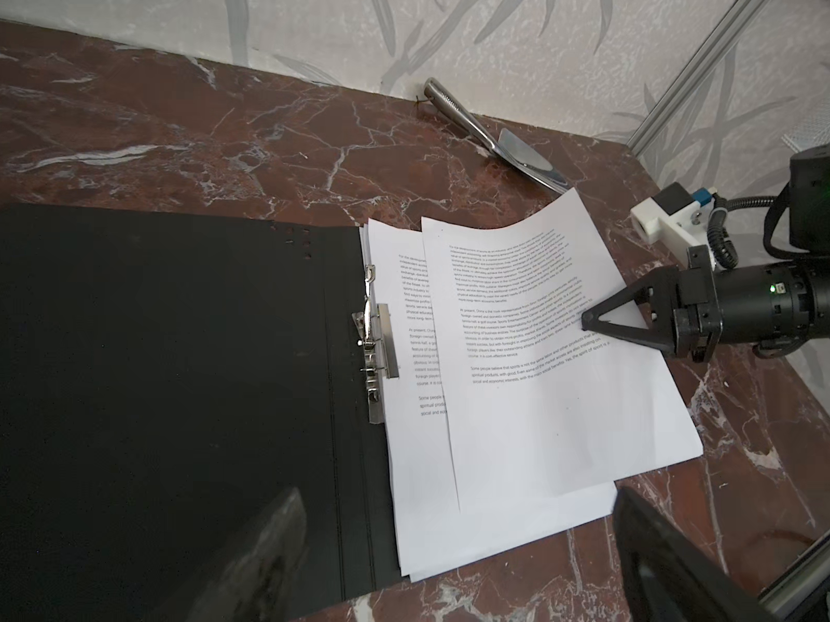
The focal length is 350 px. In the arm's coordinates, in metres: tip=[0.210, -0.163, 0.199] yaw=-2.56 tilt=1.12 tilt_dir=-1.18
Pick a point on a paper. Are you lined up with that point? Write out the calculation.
Paper: pixel (567, 407)
Going straight down, the gripper lands at: (352, 551)
Offset right in the image ~ 0.180 m
Offset up in the image ~ 0.108 m
Image right, in the arm's axes = (cos(yaw), sin(yaw)) = (cos(-2.56), sin(-2.56)) = (-0.836, -0.549)
Image up, in the arm's axes = (-sin(yaw), cos(yaw)) = (0.549, -0.836)
Move = offset right * image right + offset up * image up = 0.180 * (-0.836, -0.549) + 0.108 * (0.549, -0.836) = (-0.091, -0.189) m
New position = tip + move = (0.210, -0.163) + (-0.091, -0.189) = (0.119, -0.352) m
Distance to move = sqrt((-0.091)**2 + (-0.189)**2) = 0.210 m
Lined up (within 0.02 m)? 0.210 >= 0.02, so no
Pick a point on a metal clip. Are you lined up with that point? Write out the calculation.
Metal clip: pixel (373, 327)
Going straight down, the gripper lands at: (352, 551)
Offset right in the image ~ -0.008 m, after correcting for the viewing angle (in raw pixels, the point is right of the landing spot)
Offset up in the image ~ 0.163 m
Image right, in the arm's axes = (cos(yaw), sin(yaw)) = (cos(-2.56), sin(-2.56)) = (-0.836, -0.549)
Image up, in the arm's axes = (-sin(yaw), cos(yaw)) = (0.549, -0.836)
Move = offset right * image right + offset up * image up = -0.008 * (-0.836, -0.549) + 0.163 * (0.549, -0.836) = (0.096, -0.132) m
New position = tip + move = (0.210, -0.163) + (0.096, -0.132) = (0.306, -0.295) m
Distance to move = sqrt(0.096**2 + (-0.132)**2) = 0.163 m
Lined up (within 0.02 m)? 0.163 >= 0.02, so no
